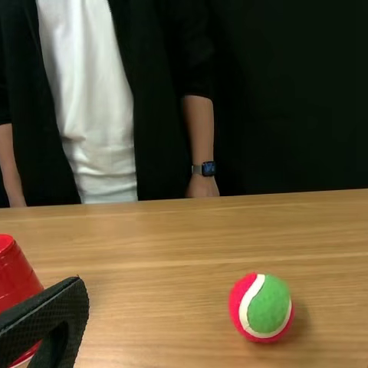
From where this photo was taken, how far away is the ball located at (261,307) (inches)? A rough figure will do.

about 11 in

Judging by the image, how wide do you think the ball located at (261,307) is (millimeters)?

about 62 mm

